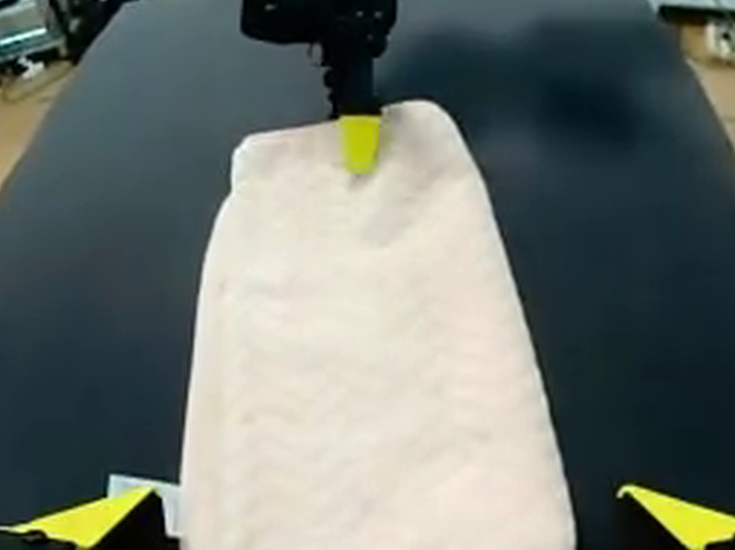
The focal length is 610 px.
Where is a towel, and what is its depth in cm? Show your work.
Location: (368, 389)
Edges: (182, 442), (533, 354)
Apparent size = sqrt((533 - 182)^2 + (442 - 354)^2) = 362 px
Real size: about 20.5 cm
Depth = focal length * real size / apparent size = 610 * 20.5 / 362 = 34.5 cm
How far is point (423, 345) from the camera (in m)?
0.34
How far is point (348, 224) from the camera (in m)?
0.41
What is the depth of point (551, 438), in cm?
29.1
